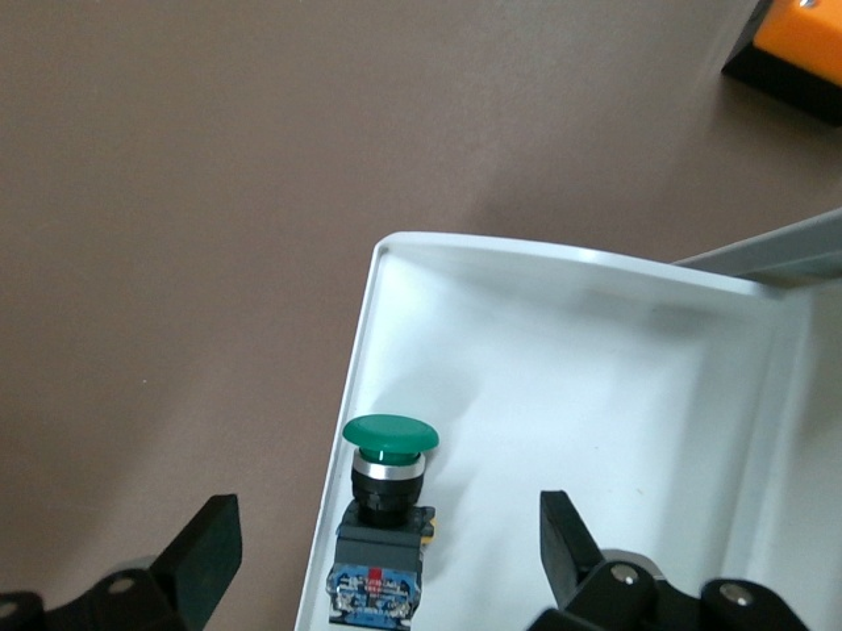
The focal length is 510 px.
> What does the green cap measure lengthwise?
37 mm.
